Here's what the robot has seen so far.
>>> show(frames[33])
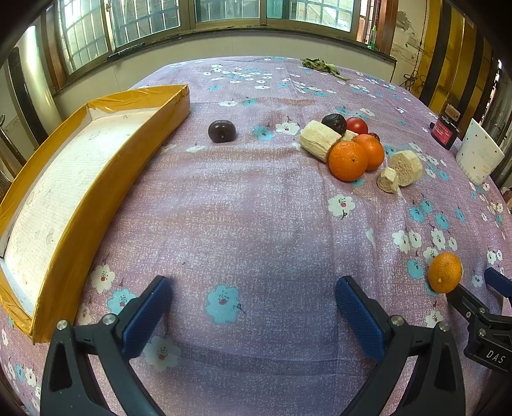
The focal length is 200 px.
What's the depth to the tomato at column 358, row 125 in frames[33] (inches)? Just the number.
6.8
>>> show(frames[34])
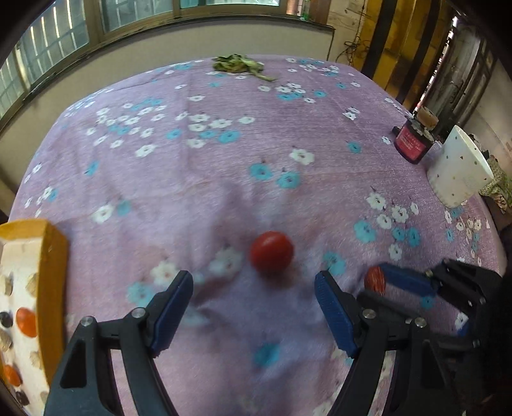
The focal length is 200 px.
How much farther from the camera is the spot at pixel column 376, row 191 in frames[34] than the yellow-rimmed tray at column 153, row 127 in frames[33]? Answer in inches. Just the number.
1.2
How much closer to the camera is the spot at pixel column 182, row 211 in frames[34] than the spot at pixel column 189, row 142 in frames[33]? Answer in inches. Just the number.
1.1
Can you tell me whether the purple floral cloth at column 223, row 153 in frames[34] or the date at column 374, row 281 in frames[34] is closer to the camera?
date
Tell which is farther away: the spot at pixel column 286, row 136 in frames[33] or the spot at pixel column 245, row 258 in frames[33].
spot at pixel column 286, row 136 in frames[33]
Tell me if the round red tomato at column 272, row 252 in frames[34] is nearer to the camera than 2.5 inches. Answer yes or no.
no
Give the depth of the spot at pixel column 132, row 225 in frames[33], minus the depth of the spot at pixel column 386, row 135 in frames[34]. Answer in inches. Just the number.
-4.7
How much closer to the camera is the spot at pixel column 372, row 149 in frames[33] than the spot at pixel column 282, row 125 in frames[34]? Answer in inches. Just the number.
3.3
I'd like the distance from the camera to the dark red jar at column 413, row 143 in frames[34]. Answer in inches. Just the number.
8.0
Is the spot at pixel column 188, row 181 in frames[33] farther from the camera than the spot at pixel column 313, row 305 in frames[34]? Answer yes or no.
yes
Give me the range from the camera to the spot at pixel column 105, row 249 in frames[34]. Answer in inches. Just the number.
5.7
